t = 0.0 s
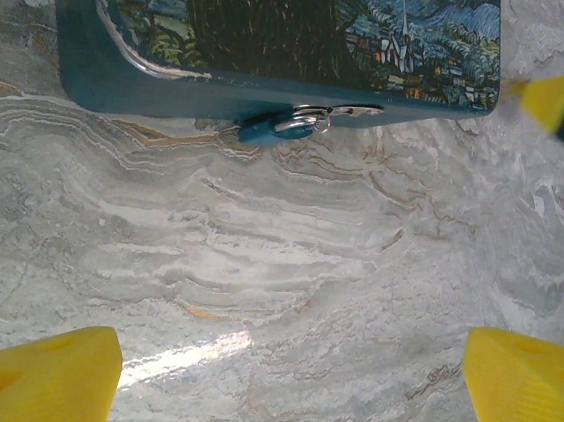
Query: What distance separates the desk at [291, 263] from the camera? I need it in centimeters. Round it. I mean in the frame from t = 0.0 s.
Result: 21 centimetres
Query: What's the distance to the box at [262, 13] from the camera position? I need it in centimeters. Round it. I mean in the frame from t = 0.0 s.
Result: 10 centimetres
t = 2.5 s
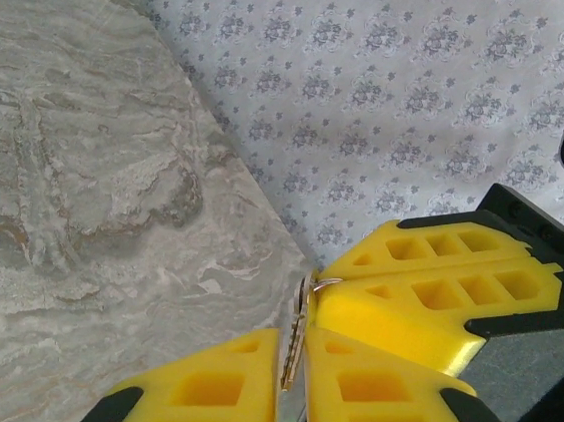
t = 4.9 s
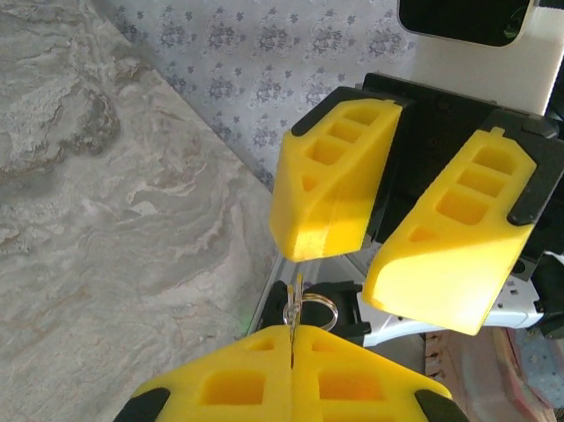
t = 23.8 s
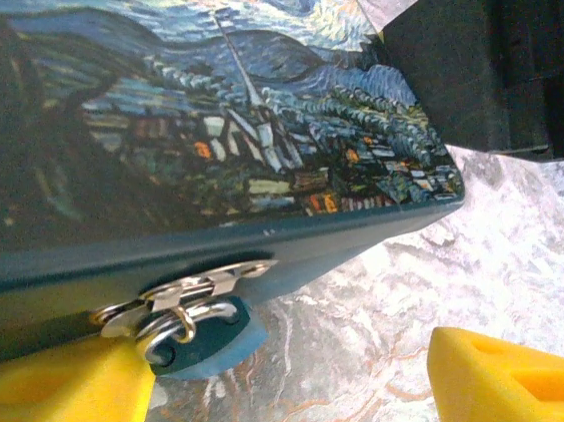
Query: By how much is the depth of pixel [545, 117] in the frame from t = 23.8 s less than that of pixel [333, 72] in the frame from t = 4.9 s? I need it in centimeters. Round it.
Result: 51 centimetres
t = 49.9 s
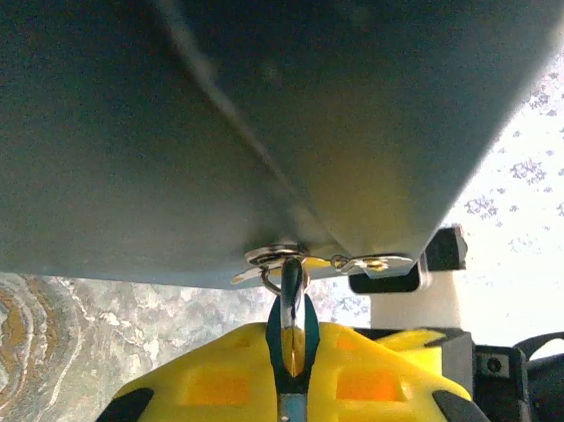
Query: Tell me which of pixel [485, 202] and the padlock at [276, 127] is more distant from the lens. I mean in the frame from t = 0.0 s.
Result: pixel [485, 202]
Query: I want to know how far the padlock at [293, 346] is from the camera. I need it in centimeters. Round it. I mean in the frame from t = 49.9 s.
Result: 8 centimetres
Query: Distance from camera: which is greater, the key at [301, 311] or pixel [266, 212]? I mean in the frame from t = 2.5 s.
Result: pixel [266, 212]
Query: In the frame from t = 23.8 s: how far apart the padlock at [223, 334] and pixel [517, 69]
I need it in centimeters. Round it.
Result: 11 centimetres
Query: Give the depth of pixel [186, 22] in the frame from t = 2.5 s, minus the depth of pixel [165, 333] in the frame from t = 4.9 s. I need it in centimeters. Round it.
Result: 28 centimetres
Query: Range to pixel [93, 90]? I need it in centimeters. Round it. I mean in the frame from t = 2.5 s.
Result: 49 centimetres
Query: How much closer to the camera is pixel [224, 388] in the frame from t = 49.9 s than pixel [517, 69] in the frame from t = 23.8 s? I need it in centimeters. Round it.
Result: 4 centimetres
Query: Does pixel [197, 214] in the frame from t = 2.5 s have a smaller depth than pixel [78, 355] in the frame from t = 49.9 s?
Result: nope
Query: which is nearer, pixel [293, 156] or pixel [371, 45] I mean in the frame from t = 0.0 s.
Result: pixel [371, 45]
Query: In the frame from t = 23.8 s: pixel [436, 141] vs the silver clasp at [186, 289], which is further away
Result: pixel [436, 141]
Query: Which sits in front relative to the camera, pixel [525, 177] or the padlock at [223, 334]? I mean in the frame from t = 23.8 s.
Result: the padlock at [223, 334]
